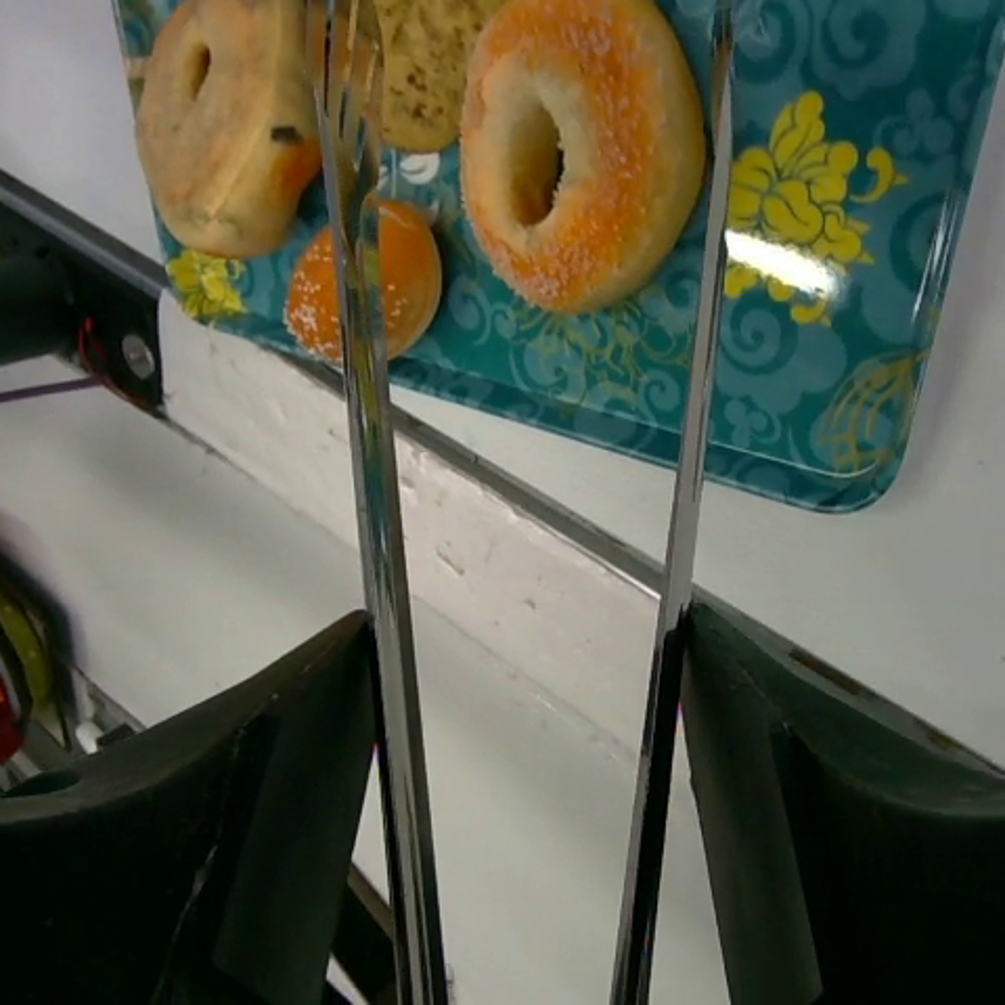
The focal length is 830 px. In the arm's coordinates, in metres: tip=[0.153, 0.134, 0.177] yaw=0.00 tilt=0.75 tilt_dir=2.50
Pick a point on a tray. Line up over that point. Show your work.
Tray: pixel (861, 95)
Where the gripper would land: (835, 398)
Gap right in the picture: about -0.003 m
Gap up in the picture: about 0.086 m
Picture right, in the arm's axes = (cos(yaw), sin(yaw)) = (cos(0.00), sin(0.00)) = (1.000, 0.000)
Picture up, in the arm's axes = (-sin(yaw), cos(yaw)) = (0.000, 1.000)
Move = gap right * picture right + gap up * picture up = -0.003 * (1.000, 0.000) + 0.086 * (0.000, 1.000) = (-0.003, 0.086) m
Goal = tip + move = (0.153, 0.134) + (-0.003, 0.086) = (0.150, 0.220) m
Distance to move = sqrt((-0.003)^2 + 0.086^2) = 0.086 m
Already lined up (within 0.02 m)? 0.086 >= 0.02, so no
